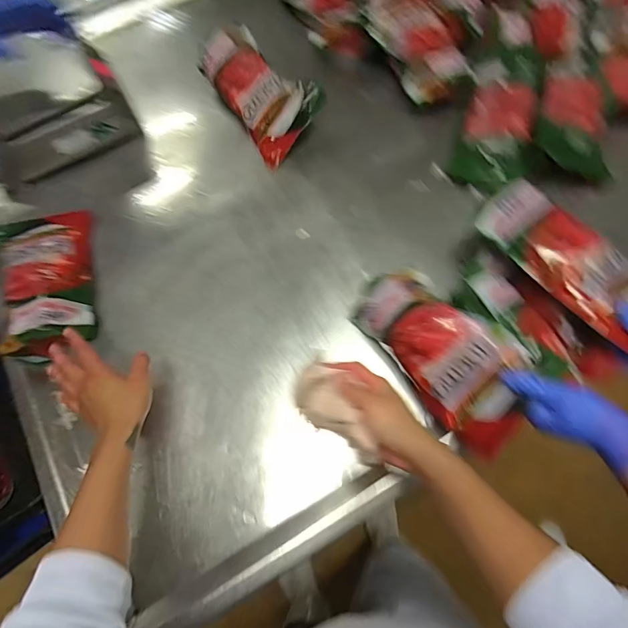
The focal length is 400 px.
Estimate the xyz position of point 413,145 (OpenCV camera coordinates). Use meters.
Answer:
(0.183, -0.308, 0.734)

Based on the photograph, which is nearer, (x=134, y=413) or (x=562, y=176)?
(x=134, y=413)

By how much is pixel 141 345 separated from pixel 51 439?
17.5 cm

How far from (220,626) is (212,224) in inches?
37.96

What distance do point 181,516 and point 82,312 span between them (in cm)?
33.9

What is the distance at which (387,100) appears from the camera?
0.756m

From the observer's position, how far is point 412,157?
72.7cm

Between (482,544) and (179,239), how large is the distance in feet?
2.028

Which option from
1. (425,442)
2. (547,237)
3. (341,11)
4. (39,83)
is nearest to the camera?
(425,442)

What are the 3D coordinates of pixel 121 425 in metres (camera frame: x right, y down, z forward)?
(-0.219, 0.127, 0.454)

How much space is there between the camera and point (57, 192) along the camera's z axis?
0.755 metres

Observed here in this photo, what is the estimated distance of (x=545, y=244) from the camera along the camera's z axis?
523 millimetres

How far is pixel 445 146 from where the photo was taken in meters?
0.721

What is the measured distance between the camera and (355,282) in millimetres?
634

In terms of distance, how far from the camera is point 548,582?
1.021ft

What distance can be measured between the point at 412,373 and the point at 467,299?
0.132 m

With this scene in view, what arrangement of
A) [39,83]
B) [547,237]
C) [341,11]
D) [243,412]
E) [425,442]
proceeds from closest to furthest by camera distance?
[425,442] < [547,237] < [243,412] < [39,83] < [341,11]

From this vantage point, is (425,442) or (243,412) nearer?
(425,442)

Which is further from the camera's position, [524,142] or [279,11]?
[279,11]

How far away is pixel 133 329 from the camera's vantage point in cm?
63.4

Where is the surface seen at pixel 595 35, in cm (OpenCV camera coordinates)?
(52.1, -51.6, 74.1)

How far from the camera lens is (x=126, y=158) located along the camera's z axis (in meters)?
0.771

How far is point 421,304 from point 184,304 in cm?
37.4
